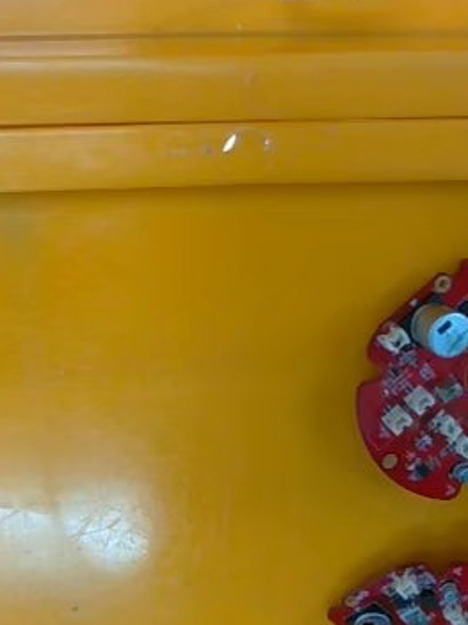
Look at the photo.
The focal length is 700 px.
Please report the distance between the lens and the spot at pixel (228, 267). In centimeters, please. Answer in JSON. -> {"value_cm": 24.9}
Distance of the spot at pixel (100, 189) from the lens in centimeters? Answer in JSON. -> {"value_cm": 17.3}
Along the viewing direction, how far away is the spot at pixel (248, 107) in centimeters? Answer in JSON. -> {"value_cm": 16.9}
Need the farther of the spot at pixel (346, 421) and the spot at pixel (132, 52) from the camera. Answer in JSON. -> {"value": "spot at pixel (346, 421)"}
